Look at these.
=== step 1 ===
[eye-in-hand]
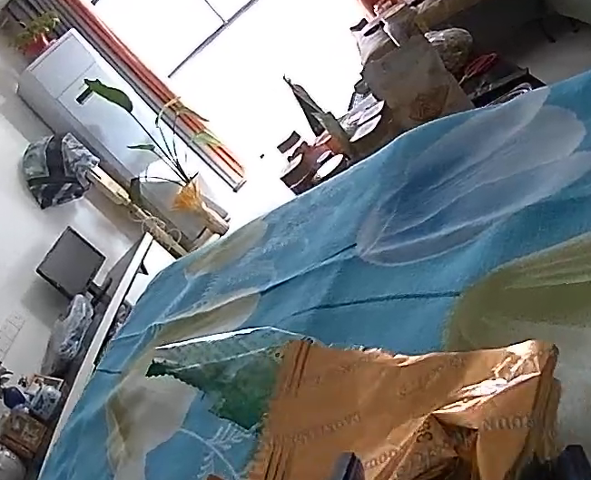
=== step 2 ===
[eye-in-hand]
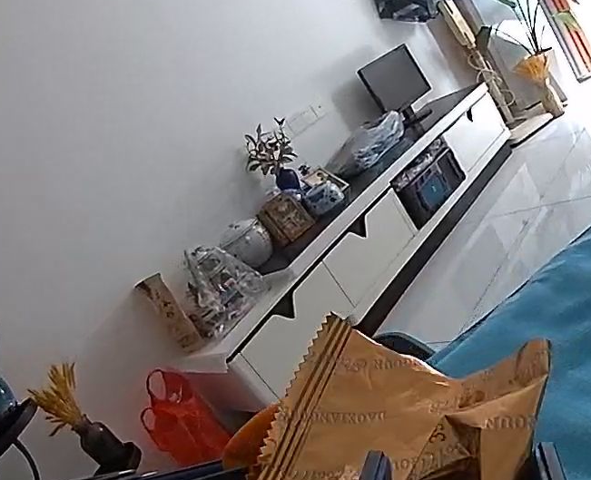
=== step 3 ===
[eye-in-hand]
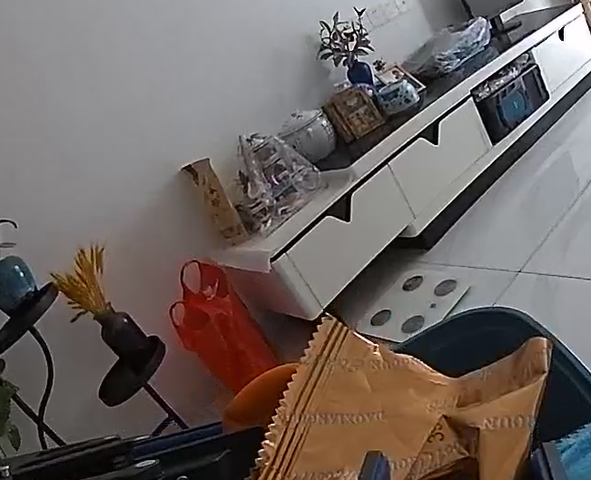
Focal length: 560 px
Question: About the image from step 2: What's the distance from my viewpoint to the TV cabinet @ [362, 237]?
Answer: 2.06 m.

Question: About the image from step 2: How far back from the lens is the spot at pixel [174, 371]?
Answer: 1.77 m.

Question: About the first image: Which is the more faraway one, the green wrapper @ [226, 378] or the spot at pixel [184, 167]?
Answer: The spot at pixel [184, 167] lies farther out.

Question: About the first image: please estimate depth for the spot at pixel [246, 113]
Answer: Roughly 4.17 m from the viewpoint.

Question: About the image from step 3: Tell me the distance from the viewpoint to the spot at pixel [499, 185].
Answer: Approximately 2.00 m.

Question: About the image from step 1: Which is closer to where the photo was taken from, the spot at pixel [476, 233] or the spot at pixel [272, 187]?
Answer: Should be the spot at pixel [476, 233].

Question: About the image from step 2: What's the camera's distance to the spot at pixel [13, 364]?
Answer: I'd estimate 1.59 m.

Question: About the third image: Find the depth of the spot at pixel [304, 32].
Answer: The camera is 1.98 m from the spot at pixel [304, 32].

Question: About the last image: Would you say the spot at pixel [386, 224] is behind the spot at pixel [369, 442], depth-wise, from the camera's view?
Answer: yes

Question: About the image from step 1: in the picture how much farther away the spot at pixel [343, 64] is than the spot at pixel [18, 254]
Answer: by 1.23 m

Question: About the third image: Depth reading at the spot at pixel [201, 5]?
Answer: The camera is 1.79 m from the spot at pixel [201, 5].

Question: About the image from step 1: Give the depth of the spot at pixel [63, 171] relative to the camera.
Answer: Roughly 3.16 m.

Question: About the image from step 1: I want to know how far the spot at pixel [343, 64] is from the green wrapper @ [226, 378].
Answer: I'd say 4.01 m.

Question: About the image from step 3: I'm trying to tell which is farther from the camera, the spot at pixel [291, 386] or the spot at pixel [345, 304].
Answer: The more distant is the spot at pixel [345, 304].

